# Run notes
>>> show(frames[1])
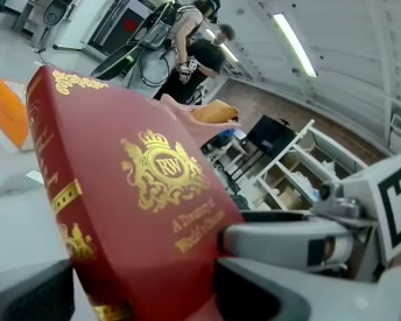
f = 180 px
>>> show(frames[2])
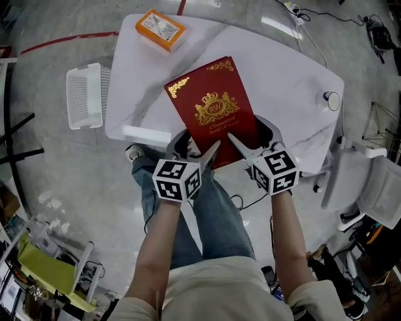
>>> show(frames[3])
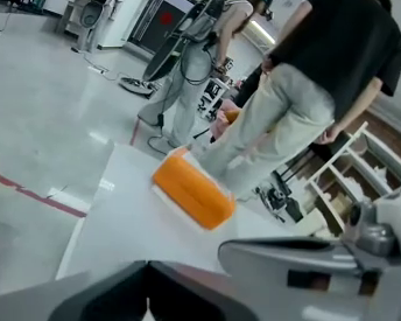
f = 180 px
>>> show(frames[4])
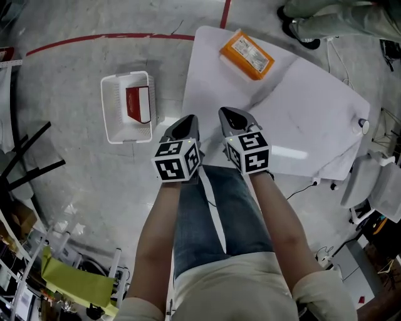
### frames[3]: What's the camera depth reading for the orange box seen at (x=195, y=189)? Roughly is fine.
12 inches

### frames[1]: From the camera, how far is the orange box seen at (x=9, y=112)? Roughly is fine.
7 inches

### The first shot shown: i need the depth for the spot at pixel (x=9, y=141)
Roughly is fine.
8 inches

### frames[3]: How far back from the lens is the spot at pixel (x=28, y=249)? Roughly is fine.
13 inches

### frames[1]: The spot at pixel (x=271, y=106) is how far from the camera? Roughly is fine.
184 inches

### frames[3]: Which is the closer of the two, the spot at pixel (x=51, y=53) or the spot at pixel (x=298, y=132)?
the spot at pixel (x=298, y=132)

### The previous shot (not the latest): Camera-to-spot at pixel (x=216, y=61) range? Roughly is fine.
48 inches

